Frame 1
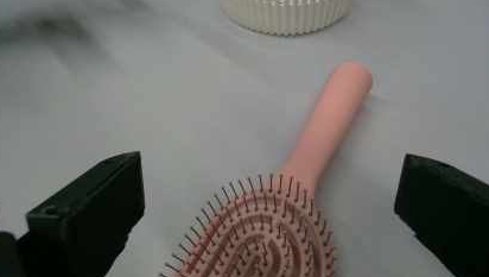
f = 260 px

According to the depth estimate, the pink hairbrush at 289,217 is 13.1 cm from the camera.
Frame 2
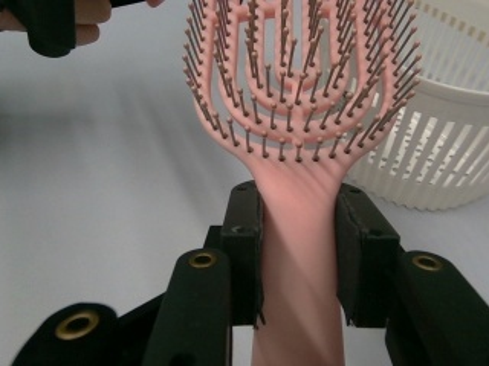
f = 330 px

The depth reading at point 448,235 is 20.8 cm.
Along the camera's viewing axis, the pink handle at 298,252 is 8.5 cm out.
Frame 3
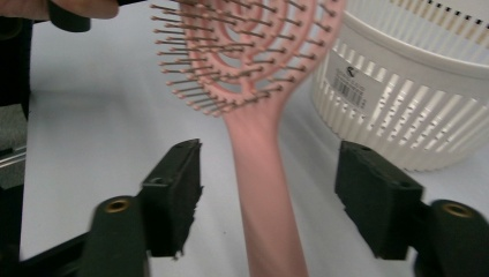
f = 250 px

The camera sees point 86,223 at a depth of 18.4 cm.
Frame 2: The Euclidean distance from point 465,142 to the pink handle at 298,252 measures 13.4 cm.
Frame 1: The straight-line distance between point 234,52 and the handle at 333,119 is 13.4 cm.
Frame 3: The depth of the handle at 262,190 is 8.2 cm.
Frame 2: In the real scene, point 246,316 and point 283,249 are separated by 1.9 cm, point to point.
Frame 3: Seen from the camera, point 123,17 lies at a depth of 39.7 cm.
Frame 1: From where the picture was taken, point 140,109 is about 21.7 cm away.
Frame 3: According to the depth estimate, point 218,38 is 9.1 cm from the camera.
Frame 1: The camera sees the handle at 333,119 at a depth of 15.5 cm.
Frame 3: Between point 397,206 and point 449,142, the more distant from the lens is point 449,142.
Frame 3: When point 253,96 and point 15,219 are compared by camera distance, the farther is point 15,219.
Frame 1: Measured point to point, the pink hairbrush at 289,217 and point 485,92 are 17.6 cm apart.
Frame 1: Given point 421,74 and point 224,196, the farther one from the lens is point 421,74.
